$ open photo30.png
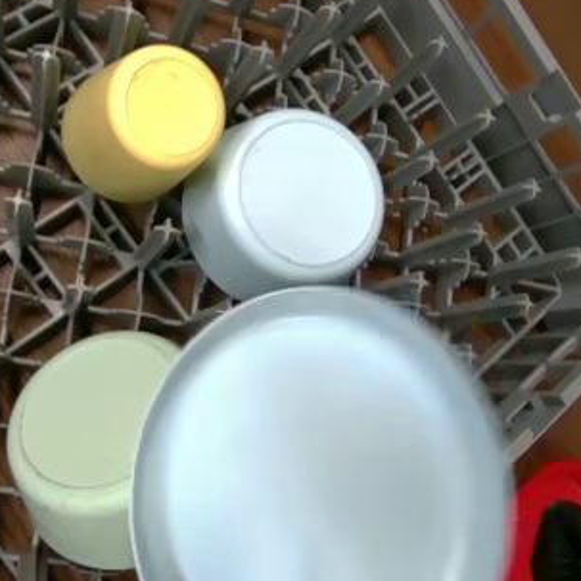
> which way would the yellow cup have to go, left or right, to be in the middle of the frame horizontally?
Right
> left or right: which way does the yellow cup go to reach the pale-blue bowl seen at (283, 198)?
Right
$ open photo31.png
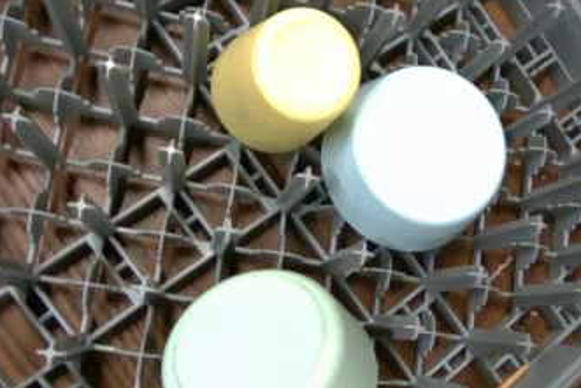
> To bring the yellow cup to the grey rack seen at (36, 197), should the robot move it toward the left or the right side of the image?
Left
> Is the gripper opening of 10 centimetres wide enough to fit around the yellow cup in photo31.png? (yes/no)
Yes
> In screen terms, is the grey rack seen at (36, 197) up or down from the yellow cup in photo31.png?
Down
